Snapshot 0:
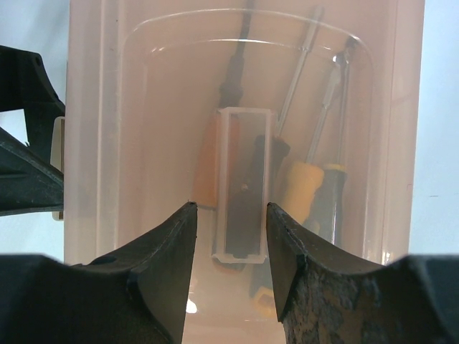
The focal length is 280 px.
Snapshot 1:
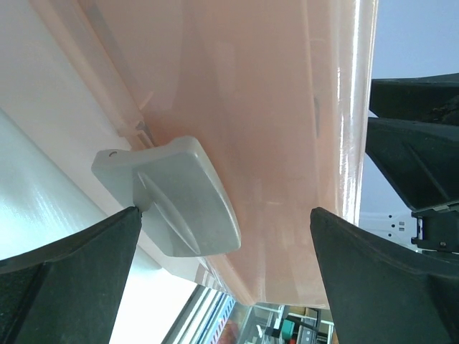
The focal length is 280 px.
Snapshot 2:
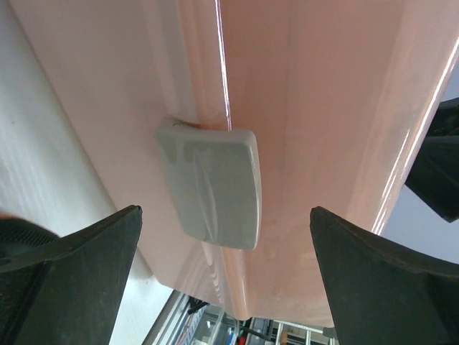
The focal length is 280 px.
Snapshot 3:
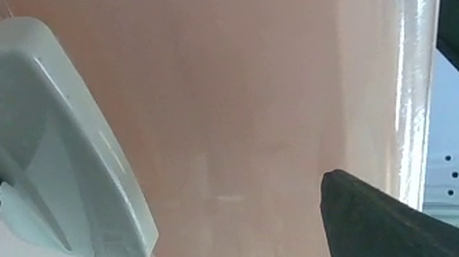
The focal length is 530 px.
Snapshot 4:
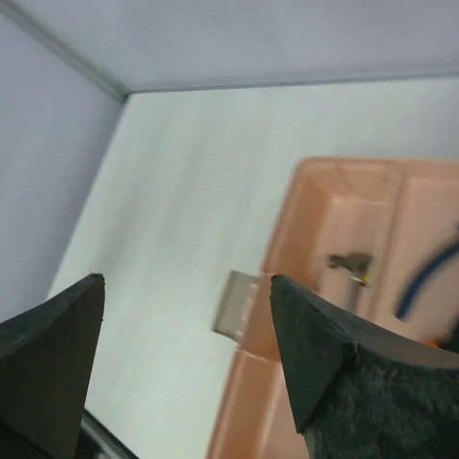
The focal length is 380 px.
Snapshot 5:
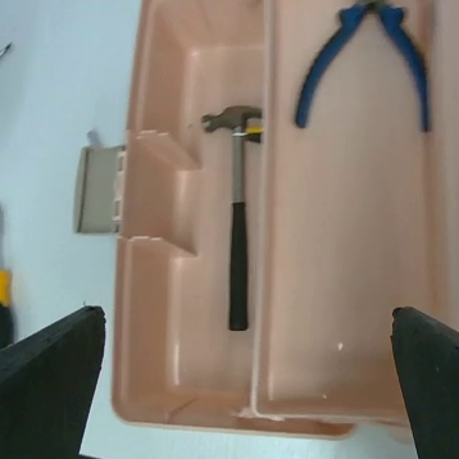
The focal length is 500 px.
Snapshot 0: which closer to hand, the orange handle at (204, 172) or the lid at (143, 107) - The orange handle
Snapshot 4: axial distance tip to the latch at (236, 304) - 6 inches
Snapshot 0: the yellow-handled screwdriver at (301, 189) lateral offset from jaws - Right: 2 inches
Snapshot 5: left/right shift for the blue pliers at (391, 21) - Right: 4 inches
